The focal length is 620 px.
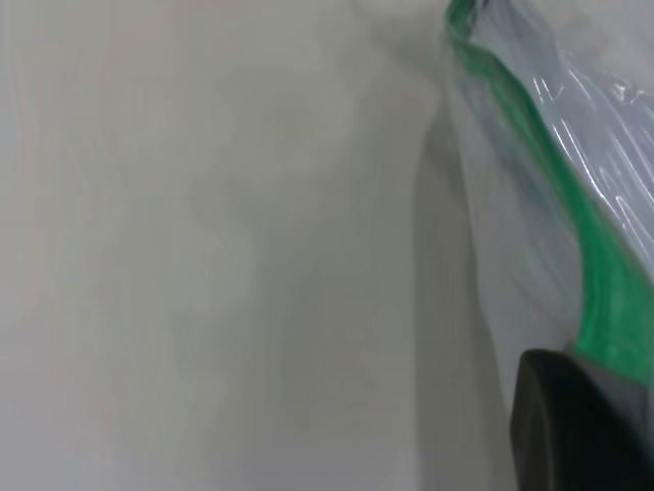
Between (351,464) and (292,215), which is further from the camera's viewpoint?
(292,215)

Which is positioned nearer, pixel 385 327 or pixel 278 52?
pixel 385 327

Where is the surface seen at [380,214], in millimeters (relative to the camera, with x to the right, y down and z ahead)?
(26, -22, 350)

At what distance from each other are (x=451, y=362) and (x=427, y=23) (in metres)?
0.23

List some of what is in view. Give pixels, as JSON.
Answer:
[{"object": "green strip", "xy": [603, 297]}]

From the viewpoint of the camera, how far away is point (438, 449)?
288mm

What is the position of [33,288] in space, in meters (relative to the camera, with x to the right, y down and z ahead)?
(-0.167, 0.020, 0.351)

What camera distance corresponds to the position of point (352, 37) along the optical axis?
16.37 inches

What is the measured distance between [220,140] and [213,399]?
0.16m

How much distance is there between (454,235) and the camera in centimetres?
33.8

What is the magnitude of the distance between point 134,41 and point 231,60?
0.244 ft

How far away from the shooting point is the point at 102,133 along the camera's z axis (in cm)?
40.0

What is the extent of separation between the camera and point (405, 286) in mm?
328

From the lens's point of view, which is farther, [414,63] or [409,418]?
[414,63]

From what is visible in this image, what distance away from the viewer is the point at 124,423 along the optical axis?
309 millimetres

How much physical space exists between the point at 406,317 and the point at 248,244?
0.10 m

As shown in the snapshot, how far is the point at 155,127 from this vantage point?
398mm

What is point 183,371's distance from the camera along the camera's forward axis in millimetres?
318
